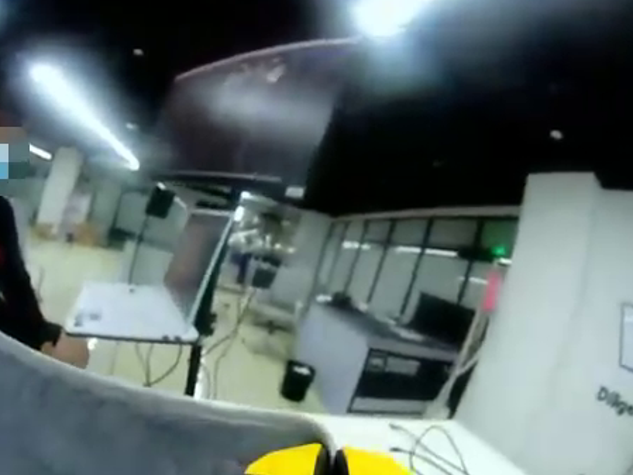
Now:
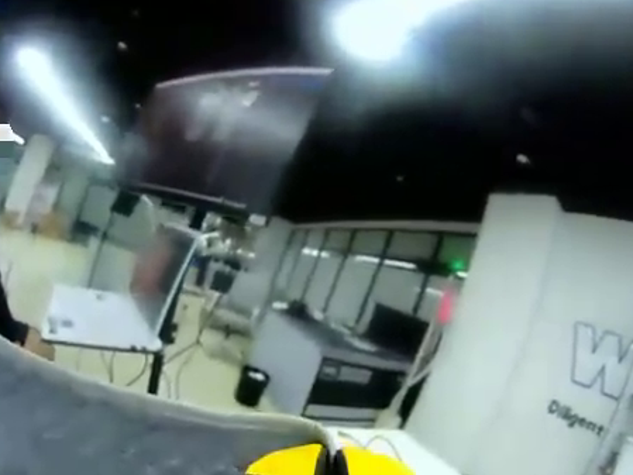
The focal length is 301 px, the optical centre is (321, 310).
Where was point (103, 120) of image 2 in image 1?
[128, 127]
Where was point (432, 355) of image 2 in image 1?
[479, 344]
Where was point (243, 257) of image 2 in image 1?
[282, 252]
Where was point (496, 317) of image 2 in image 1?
[543, 301]
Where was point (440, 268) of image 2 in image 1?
[483, 254]
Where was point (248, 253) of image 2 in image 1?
[288, 247]
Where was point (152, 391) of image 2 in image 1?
[190, 385]
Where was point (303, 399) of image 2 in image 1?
[350, 392]
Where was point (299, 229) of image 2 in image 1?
[338, 222]
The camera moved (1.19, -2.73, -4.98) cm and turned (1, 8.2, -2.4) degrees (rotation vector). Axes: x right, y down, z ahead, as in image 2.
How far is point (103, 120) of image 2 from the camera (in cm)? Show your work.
Same point in image 1: (128, 127)
Lens distortion: too large to triangulate
Estimated depth ≈ 324.7 cm
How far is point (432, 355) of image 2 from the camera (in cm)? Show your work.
Same point in image 1: (479, 344)
Lens distortion: too large to triangulate
Estimated depth ≈ 251.8 cm
